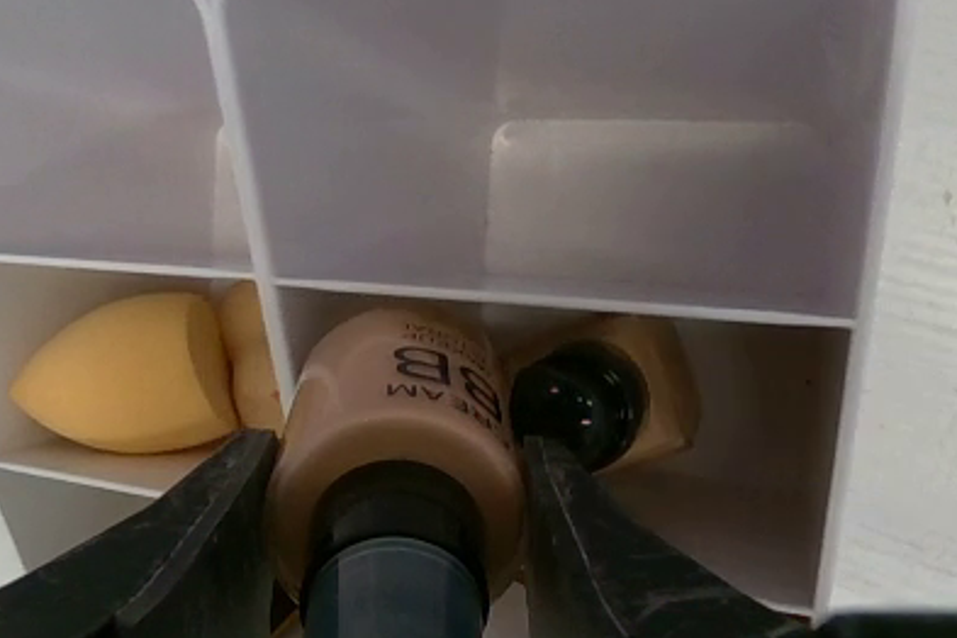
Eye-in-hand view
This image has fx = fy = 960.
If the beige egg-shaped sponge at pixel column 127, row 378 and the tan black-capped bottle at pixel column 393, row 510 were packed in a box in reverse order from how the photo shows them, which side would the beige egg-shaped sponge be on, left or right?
right
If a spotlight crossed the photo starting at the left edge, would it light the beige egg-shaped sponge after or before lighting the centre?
before
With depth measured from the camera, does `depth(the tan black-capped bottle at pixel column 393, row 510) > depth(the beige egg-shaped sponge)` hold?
no
